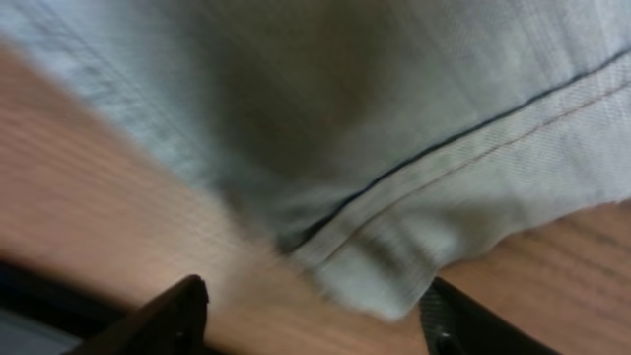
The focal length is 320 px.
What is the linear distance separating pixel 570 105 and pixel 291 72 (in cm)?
6.1

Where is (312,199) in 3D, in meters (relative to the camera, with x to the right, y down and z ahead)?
(0.000, 0.007, 0.092)

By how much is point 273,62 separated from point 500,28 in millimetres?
47

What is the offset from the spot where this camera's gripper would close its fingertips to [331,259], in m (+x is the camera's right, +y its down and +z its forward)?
(0.006, -0.008, 0.007)

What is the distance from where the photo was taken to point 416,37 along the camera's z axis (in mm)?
65

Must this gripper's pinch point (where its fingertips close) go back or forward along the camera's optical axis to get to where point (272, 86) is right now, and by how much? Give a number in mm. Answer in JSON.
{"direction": "back", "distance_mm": 19}

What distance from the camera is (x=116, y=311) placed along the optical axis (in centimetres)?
14.3

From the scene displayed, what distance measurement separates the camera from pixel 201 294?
9.2 centimetres

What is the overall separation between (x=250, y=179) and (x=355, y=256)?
0.040 meters

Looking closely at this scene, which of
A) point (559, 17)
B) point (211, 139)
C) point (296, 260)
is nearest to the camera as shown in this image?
point (559, 17)

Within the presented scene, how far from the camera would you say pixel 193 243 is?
0.111m

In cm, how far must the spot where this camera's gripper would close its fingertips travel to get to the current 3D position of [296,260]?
1.5

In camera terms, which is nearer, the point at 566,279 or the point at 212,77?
the point at 212,77

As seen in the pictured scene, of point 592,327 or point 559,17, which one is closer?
point 559,17

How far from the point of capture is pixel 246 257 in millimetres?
112

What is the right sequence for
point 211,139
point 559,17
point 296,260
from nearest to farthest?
point 559,17, point 211,139, point 296,260

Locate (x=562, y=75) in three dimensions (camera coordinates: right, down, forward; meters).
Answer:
(0.052, -0.021, 0.066)

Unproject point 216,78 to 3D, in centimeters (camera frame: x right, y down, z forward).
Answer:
(-2.3, -2.3, 7.6)

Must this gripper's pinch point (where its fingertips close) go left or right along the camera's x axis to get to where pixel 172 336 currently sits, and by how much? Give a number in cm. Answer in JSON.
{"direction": "left", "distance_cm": 3.3}

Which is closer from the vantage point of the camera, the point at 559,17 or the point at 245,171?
the point at 559,17

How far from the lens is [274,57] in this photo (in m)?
0.072

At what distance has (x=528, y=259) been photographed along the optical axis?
95 millimetres

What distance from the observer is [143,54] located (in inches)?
2.95

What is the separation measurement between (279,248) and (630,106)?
0.096 m

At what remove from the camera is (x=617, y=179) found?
0.077m

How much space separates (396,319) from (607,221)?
0.072 meters
